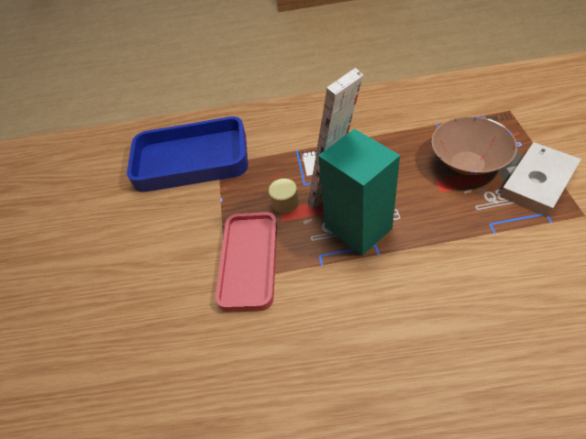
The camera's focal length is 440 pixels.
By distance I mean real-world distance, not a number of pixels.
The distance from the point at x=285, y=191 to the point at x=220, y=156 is 0.163 metres.
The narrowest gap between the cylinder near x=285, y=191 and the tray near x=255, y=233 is 0.013 metres.
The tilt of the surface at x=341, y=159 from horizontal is 0 degrees.
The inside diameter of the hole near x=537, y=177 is 0.023 metres.
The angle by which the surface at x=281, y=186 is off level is 0 degrees.
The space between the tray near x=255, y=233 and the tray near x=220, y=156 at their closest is 0.086 metres.
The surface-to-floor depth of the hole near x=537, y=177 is 0.015 metres.
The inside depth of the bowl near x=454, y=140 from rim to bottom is 0.040 metres.
